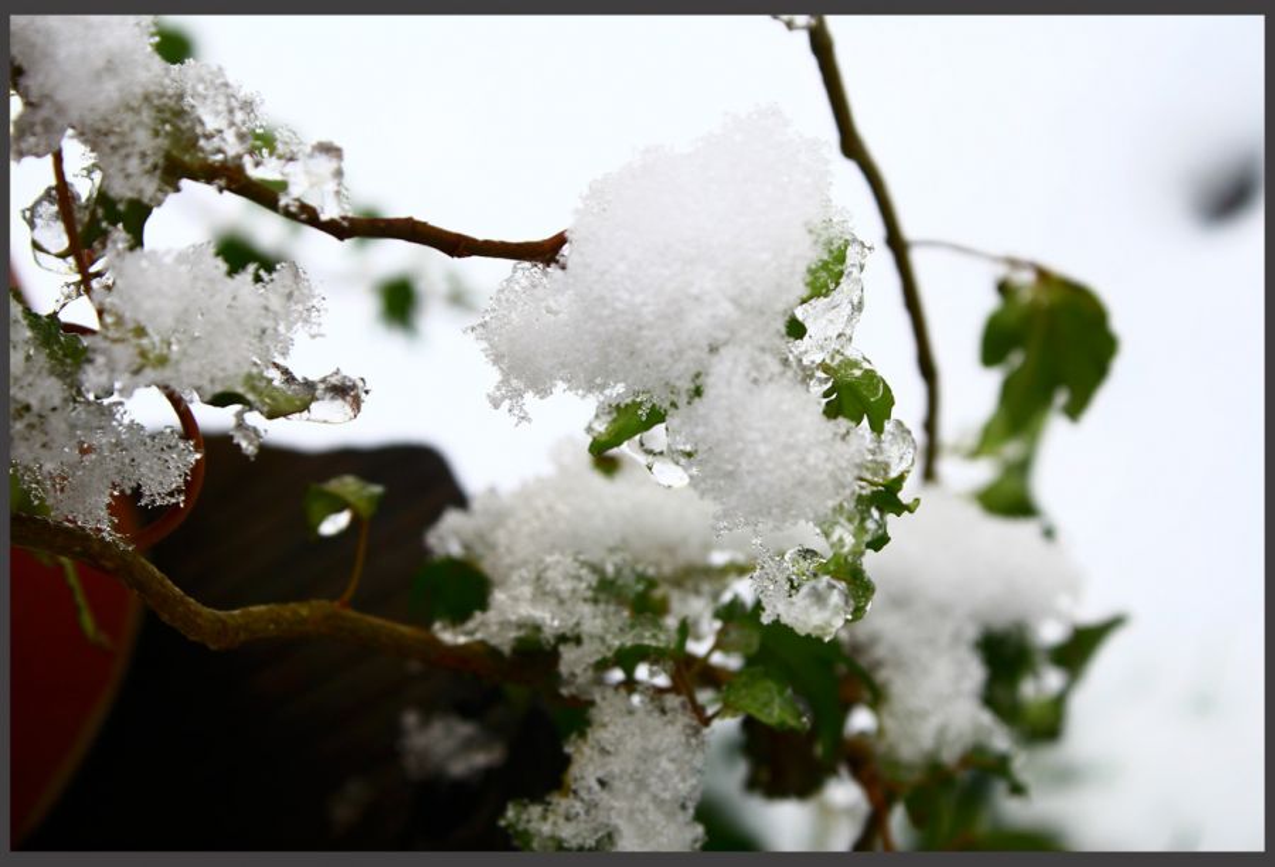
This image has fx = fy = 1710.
What is the distance between the brown branch @ 894,233 and the thin twig @ 274,616, measured point to point? Tell me briefly.

I'd say 14.1 centimeters.

The thin twig @ 274,616 width? Tell me briefly.

Something like 0.5 centimeters.

